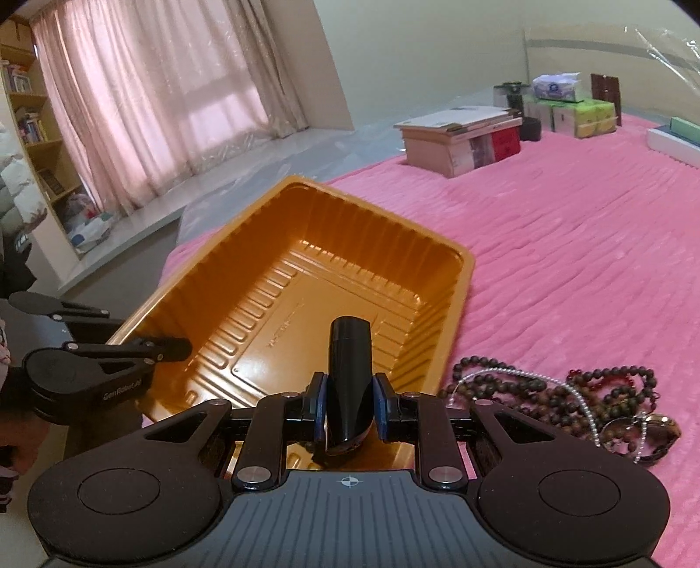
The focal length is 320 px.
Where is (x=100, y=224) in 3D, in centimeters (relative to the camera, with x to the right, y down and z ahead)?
(-128.3, -40.2, 129.4)

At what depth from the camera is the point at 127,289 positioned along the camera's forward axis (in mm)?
1195

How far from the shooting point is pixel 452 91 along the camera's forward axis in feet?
4.245

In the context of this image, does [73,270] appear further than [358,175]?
Yes

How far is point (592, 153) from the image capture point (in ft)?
1.726

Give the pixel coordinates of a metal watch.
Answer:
(648, 437)

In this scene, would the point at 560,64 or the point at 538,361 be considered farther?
the point at 560,64

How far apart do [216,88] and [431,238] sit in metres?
1.913

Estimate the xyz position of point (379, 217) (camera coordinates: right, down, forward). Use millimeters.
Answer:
(30, -84, 312)

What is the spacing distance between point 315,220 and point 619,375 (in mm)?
325

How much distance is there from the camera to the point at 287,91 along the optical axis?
5.301 ft

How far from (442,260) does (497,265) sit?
0.078m

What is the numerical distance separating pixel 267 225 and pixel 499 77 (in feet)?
5.973

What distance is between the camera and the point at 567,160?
0.518 meters

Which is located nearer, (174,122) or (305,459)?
(305,459)

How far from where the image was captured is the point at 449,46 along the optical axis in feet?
3.831

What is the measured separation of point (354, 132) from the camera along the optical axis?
3.818ft

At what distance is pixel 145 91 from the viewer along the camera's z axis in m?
1.319
